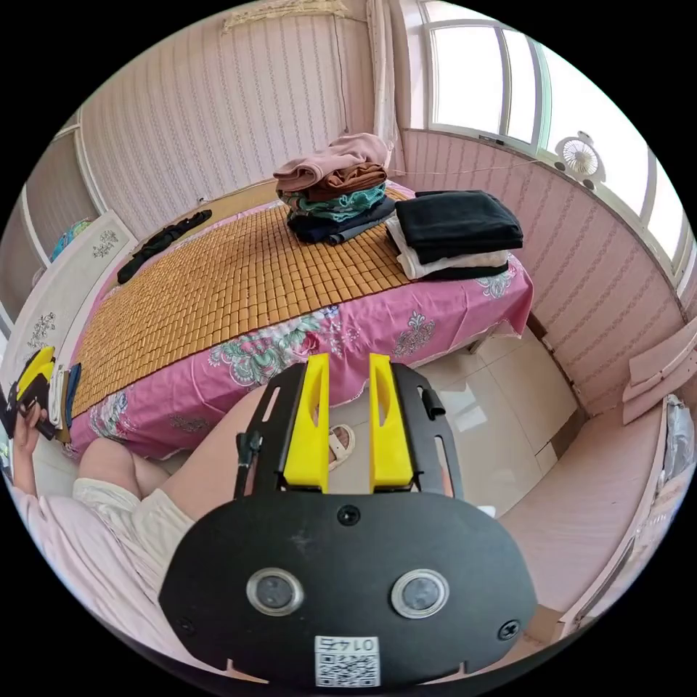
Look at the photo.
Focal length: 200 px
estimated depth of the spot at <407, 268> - 53.4 cm
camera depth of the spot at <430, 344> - 63.2 cm
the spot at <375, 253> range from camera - 63.2 cm
